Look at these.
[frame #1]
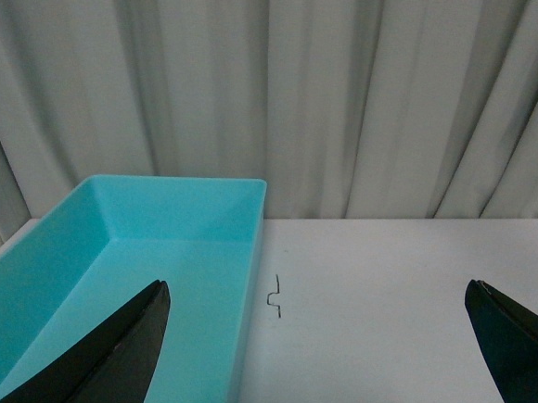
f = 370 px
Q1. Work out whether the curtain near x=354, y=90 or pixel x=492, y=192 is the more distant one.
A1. For the curtain near x=354, y=90 versus pixel x=492, y=192, the deeper object is pixel x=492, y=192.

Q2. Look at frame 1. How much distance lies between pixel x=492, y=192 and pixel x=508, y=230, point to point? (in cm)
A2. The distance of pixel x=492, y=192 from pixel x=508, y=230 is about 6.4 cm.

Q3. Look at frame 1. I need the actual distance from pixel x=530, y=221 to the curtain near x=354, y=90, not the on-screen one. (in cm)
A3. A straight line from pixel x=530, y=221 to the curtain near x=354, y=90 would be 37.5 cm long.

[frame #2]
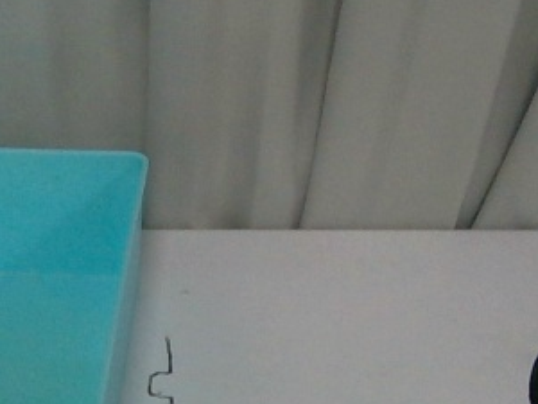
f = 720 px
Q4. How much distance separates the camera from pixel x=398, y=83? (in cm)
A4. Relative to the camera, pixel x=398, y=83 sits at a depth of 52.6 cm.

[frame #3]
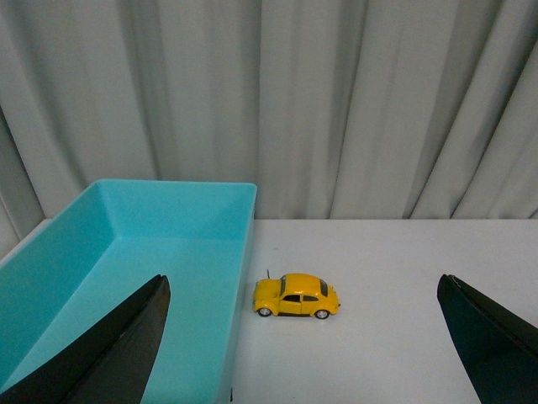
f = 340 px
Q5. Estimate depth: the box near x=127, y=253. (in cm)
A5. The distance from the camera to the box near x=127, y=253 comes out to 50.6 cm.

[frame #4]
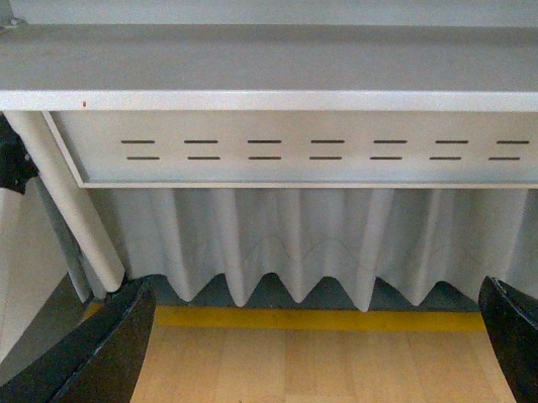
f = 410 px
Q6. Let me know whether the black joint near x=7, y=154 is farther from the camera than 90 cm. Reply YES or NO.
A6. NO.

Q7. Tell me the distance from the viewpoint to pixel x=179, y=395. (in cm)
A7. Pixel x=179, y=395 has a depth from the camera of 68.3 cm.

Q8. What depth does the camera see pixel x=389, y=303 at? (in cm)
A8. By my estimate, pixel x=389, y=303 is 82.7 cm from the camera.

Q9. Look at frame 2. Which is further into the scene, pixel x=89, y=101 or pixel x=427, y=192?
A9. Looking at pixel x=89, y=101 and pixel x=427, y=192, the one further back is pixel x=427, y=192.

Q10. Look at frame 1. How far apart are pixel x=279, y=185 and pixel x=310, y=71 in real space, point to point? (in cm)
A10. The distance from pixel x=279, y=185 to pixel x=310, y=71 is 17.3 cm.

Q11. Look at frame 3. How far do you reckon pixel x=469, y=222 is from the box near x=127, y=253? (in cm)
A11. A string stretched from pixel x=469, y=222 to the box near x=127, y=253 would measure 58.2 cm.

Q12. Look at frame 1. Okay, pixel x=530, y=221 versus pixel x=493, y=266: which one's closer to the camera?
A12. Between pixel x=530, y=221 and pixel x=493, y=266, the one more in the foreground is pixel x=493, y=266.

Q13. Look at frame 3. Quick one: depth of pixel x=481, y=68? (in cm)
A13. Looking through the camera, pixel x=481, y=68 is about 44.3 cm away.

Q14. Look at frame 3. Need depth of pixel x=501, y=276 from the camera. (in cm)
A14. In camera coordinates, pixel x=501, y=276 has a depth of 48.2 cm.

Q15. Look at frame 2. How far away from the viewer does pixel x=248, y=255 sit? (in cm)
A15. The estimated depth of pixel x=248, y=255 from the camera is 56.7 cm.

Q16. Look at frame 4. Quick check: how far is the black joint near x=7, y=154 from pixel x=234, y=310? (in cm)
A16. The distance from the black joint near x=7, y=154 to pixel x=234, y=310 is 49.9 cm.

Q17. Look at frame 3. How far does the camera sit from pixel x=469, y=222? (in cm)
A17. Looking through the camera, pixel x=469, y=222 is about 59.6 cm away.

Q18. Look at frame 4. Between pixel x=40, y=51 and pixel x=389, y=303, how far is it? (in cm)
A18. The distance from pixel x=389, y=303 to pixel x=40, y=51 is 73.5 cm.

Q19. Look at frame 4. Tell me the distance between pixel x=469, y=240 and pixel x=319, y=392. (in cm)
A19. The distance from pixel x=469, y=240 to pixel x=319, y=392 is 38.0 cm.

